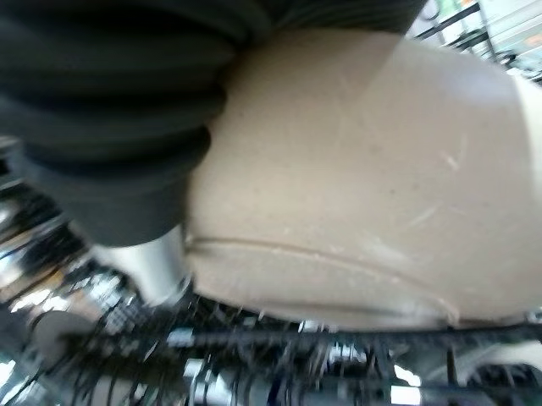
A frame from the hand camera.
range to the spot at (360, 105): 7.1 centimeters.
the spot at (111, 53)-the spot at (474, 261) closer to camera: The spot at (111, 53).
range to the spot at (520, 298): 9.9 centimeters.
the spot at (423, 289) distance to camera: 9.7 centimeters.
